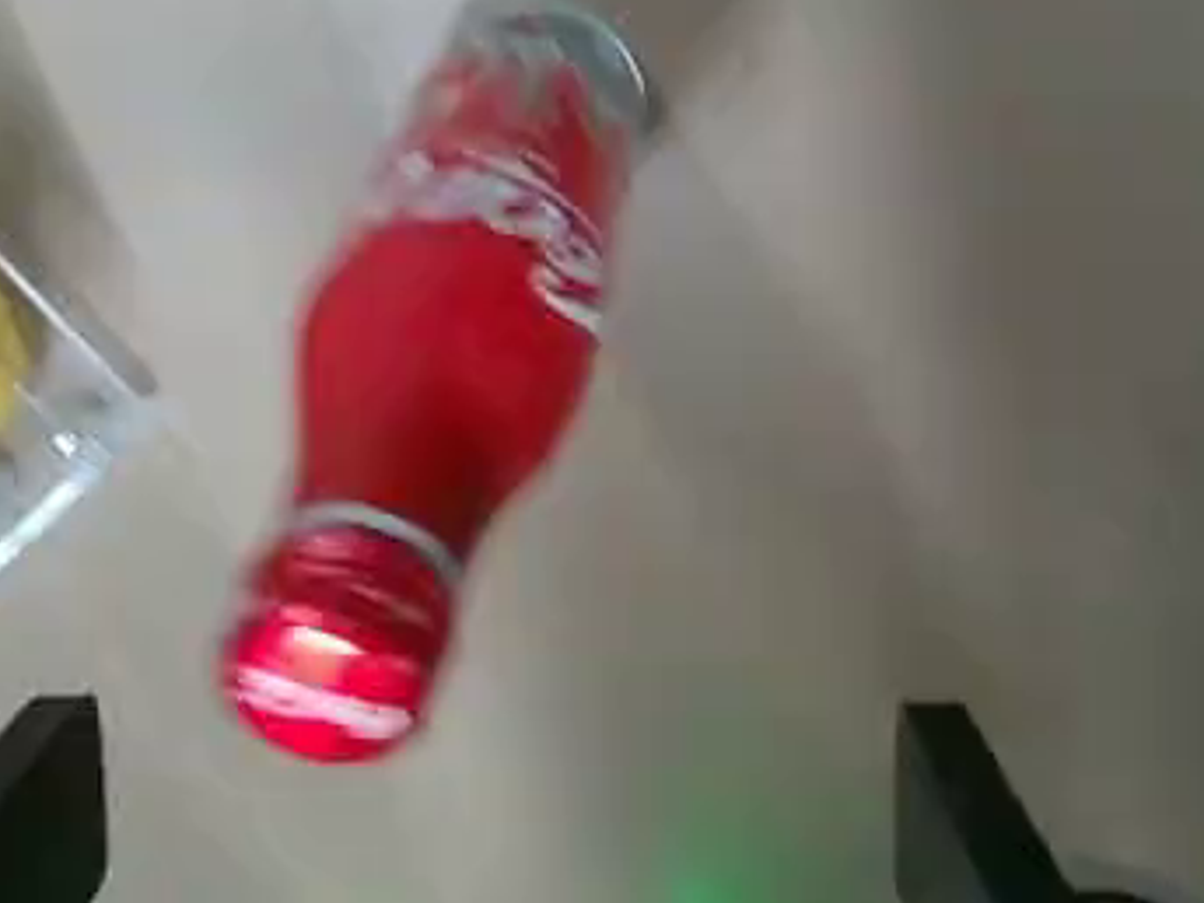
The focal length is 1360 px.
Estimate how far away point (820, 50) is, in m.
0.311
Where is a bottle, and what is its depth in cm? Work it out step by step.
Pixel: (460, 295)
Edge pixels: (306, 316), (554, 439)
Apparent size = √((554 - 306)² + (439 - 316)²) = 277 px
True size ≈ 4.6 cm
Depth = focal length × true size / apparent size = 1360 × 4.6 / 277 = 22.6 cm
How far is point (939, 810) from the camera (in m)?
0.117
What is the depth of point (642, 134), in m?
0.327
